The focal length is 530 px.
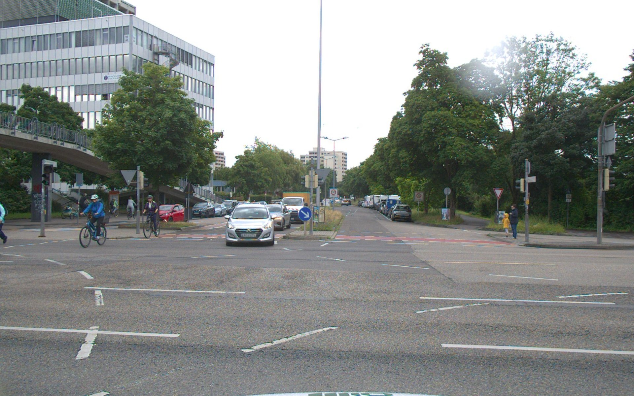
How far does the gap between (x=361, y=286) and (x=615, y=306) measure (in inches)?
153

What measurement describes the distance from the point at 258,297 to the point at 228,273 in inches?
120

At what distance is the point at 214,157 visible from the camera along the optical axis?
110ft

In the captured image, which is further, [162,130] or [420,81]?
[420,81]

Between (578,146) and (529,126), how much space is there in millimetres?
3990

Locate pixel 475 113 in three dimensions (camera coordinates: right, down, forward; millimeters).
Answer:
(12271, -6211, 42758)

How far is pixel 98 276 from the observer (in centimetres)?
1049

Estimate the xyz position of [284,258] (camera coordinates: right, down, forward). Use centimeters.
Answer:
(-103, 165, 1451)

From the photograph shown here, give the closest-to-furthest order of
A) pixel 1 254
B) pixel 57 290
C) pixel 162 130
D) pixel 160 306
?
pixel 160 306, pixel 57 290, pixel 1 254, pixel 162 130

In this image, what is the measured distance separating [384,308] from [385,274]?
375cm

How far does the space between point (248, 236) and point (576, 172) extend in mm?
31973

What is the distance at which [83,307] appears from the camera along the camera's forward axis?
23.2 ft

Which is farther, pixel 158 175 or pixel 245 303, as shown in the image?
pixel 158 175

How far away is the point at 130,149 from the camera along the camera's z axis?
2908 cm

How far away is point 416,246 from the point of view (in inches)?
764

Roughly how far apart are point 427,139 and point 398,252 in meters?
28.1

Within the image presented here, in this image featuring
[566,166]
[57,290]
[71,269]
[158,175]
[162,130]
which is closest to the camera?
[57,290]

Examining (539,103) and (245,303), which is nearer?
(245,303)

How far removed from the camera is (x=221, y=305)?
7427 millimetres

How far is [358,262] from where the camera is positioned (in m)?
13.5

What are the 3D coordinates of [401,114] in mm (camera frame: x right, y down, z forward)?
(7116, -6924, 47964)

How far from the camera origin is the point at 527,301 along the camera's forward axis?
26.3 ft

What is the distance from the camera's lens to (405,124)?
45267 millimetres
